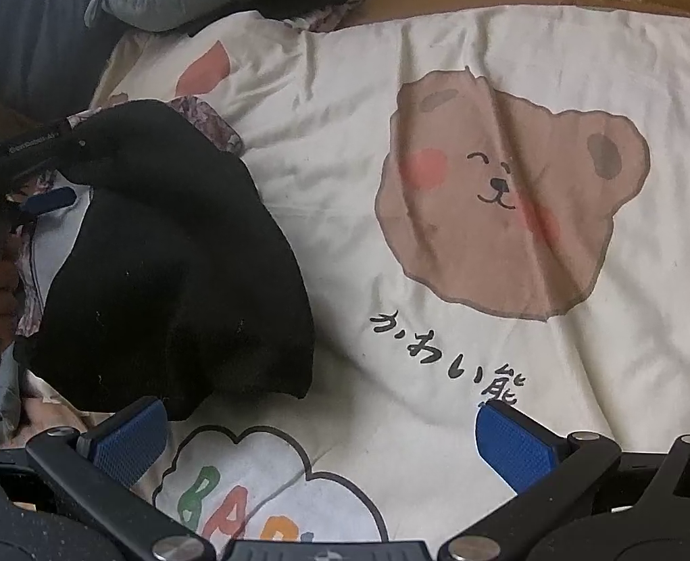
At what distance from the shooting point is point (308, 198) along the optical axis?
378mm

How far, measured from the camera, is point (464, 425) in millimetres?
237

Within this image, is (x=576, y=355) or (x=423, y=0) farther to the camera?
(x=423, y=0)

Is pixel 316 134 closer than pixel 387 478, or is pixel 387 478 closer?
pixel 387 478

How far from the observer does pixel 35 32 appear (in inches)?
21.30

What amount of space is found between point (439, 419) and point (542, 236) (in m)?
0.11

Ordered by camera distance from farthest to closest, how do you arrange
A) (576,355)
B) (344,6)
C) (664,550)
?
(344,6)
(576,355)
(664,550)

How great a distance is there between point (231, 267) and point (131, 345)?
0.08m

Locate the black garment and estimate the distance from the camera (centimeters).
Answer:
[187,266], 29.4 centimeters

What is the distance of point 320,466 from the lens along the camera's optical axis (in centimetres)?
26.2

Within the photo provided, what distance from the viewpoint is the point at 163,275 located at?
29.3 centimetres

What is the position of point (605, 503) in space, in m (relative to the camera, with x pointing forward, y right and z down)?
(0.082, 0.051, 0.043)

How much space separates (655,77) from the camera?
284 millimetres

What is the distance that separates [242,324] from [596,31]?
0.35m

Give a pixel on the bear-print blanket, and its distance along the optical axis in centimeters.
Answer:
(674, 299), 21.5 centimeters

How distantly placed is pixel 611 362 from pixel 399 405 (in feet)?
0.36

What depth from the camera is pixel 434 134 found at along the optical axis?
347mm

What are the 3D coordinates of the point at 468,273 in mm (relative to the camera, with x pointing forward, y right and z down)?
(279, 70, -4)

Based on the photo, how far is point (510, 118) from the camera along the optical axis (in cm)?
32.5
